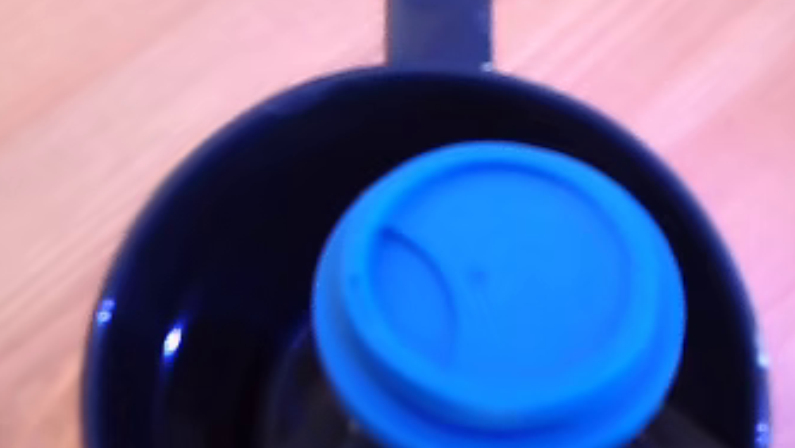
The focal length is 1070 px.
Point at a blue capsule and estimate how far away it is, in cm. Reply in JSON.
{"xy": [498, 313], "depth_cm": 9.9}
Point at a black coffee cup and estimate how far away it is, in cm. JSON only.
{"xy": [155, 370], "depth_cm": 14.1}
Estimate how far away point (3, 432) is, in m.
0.215
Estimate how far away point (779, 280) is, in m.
0.229
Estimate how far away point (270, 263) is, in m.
0.157
